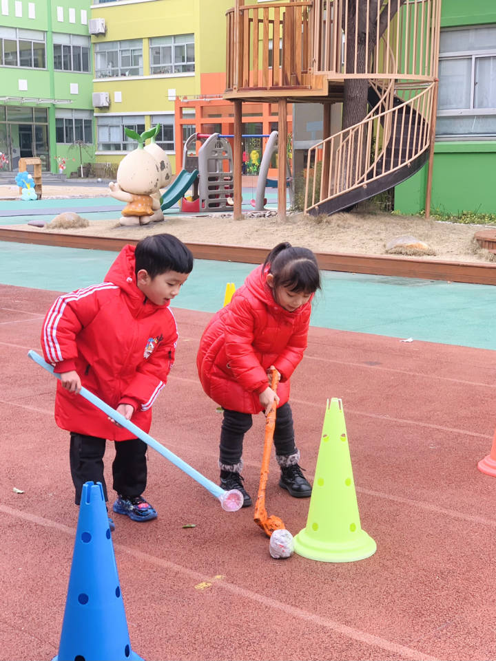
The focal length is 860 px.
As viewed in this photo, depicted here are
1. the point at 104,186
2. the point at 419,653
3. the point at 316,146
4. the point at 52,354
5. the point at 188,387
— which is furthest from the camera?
the point at 104,186

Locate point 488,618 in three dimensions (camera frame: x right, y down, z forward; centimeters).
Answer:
(80, 96, 287)

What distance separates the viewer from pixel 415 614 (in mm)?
2898

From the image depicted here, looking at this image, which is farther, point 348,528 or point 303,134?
point 303,134

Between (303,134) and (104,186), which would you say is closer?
(303,134)

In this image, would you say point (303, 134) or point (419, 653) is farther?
point (303, 134)

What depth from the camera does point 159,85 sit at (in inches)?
1876

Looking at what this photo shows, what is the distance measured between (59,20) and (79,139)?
270 inches

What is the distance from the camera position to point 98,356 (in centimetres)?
347

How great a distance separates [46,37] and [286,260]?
166 feet

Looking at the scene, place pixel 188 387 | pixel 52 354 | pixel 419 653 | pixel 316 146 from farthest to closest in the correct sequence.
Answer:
pixel 316 146 > pixel 188 387 > pixel 52 354 > pixel 419 653

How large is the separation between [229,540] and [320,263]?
879cm

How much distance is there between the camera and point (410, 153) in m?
14.4

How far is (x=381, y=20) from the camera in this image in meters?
14.2

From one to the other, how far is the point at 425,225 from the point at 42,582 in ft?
39.0

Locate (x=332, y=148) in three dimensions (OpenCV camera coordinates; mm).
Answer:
(1356, -2934, 13797)

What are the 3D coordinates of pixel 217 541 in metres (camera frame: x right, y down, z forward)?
(-0.12, 0.86, 3.50)

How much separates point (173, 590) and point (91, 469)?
0.71 meters

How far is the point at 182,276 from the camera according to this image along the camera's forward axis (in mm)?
3426

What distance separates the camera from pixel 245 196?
1152 inches

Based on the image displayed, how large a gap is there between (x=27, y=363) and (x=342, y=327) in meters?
3.01

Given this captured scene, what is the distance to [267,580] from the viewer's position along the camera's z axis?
10.4 ft

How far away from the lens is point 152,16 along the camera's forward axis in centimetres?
4725
